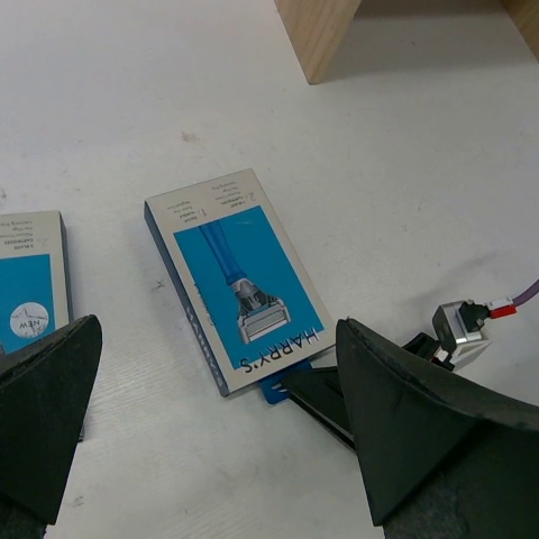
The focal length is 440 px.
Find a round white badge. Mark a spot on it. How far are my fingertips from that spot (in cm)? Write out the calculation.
Where the fingertips would meet: pixel (219, 325), depth: about 14.9 cm
Round white badge: pixel (28, 319), depth: about 34.2 cm
Ahead = object depth - fingertip depth = 34.2 - 14.9 = 19.3 cm
Right of the fingertips: about -15.5 cm
Down from the fingertips: about 1.8 cm
Total distance = sqrt(ahead^2 + right^2 + down^2) = sqrt(19.3^2 + (-15.5)^2 + 1.8^2) = 24.8 cm
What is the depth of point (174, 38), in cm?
51.8
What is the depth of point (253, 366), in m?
0.364
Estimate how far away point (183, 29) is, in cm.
52.6
